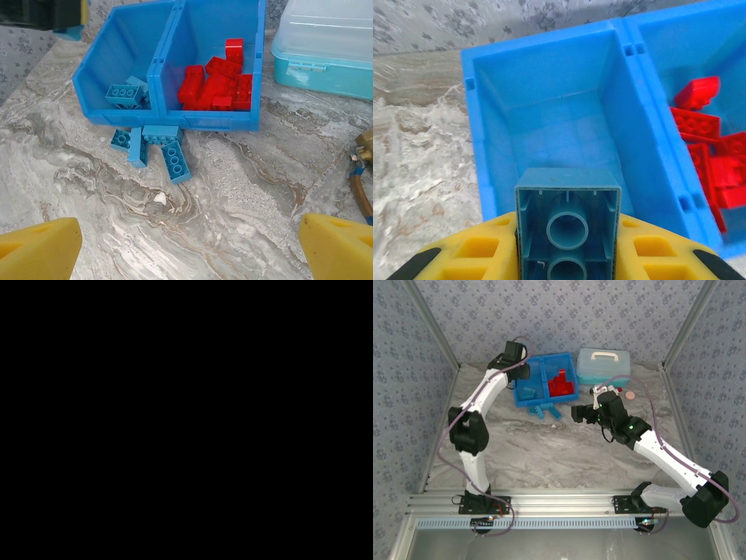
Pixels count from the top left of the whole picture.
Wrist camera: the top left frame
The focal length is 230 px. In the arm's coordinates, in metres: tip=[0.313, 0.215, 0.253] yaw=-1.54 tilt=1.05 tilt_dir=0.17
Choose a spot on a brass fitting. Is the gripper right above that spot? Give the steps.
Brass fitting: at (364, 146)
Spot straight below the gripper: (236, 268)
Error right in the image ≈ 0.187 m
Error up in the image ≈ 0.132 m
Image right, in the arm's axes = (cos(yaw), sin(yaw)) = (cos(-1.54), sin(-1.54)) = (0.031, -1.000)
Image up, in the arm's axes = (-sin(yaw), cos(yaw)) = (1.000, 0.031)
Move = error right × image right + error up × image up = 0.187 × (0.031, -1.000) + 0.132 × (1.000, 0.031) = (0.138, -0.183) m
Target = tip + move = (0.313, 0.215) + (0.138, -0.183) = (0.451, 0.032) m
Distance to move = √(0.138² + (-0.183)²) = 0.229 m
Lined up (within 0.02 m)? 0.229 ≥ 0.02, so no
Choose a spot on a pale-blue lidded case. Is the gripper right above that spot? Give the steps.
Pale-blue lidded case: at (326, 52)
Spot straight below the gripper: (236, 268)
Error right in the image ≈ 0.166 m
Error up in the image ≈ 0.252 m
Image right, in the arm's axes = (cos(yaw), sin(yaw)) = (cos(-1.54), sin(-1.54)) = (0.031, -1.000)
Image up, in the arm's axes = (-sin(yaw), cos(yaw)) = (1.000, 0.031)
Move = error right × image right + error up × image up = 0.166 × (0.031, -1.000) + 0.252 × (1.000, 0.031) = (0.257, -0.158) m
Target = tip + move = (0.313, 0.215) + (0.257, -0.158) = (0.570, 0.057) m
Distance to move = √(0.257² + (-0.158)²) = 0.302 m
Lined up (within 0.02 m)? 0.302 ≥ 0.02, so no
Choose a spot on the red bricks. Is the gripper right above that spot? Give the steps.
Red bricks: at (215, 87)
Spot straight below the gripper: (236, 268)
Error right in the image ≈ 0.004 m
Error up in the image ≈ 0.267 m
Image right, in the arm's axes = (cos(yaw), sin(yaw)) = (cos(-1.54), sin(-1.54)) = (0.031, -1.000)
Image up, in the arm's axes = (-sin(yaw), cos(yaw)) = (1.000, 0.031)
Move = error right × image right + error up × image up = 0.004 × (0.031, -1.000) + 0.267 × (1.000, 0.031) = (0.267, 0.004) m
Target = tip + move = (0.313, 0.215) + (0.267, 0.004) = (0.580, 0.219) m
Distance to move = √(0.267² + 0.004²) = 0.267 m
Lined up (within 0.02 m)? 0.267 ≥ 0.02, so no
